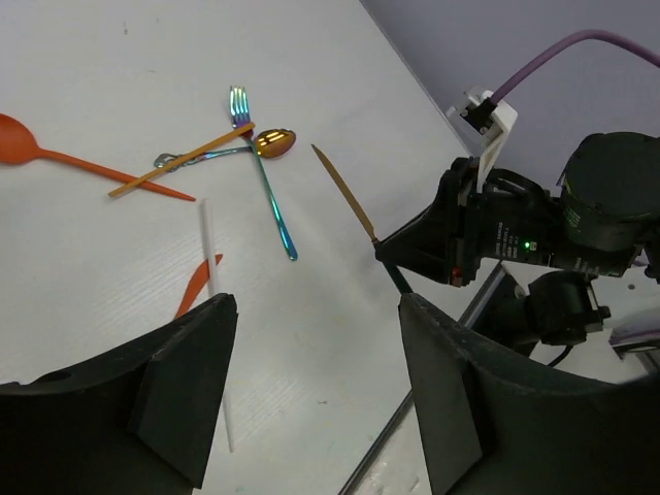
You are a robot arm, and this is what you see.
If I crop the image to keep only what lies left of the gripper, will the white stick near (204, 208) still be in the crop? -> yes
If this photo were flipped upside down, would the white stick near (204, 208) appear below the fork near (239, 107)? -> no
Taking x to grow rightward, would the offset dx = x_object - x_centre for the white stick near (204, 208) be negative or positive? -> negative
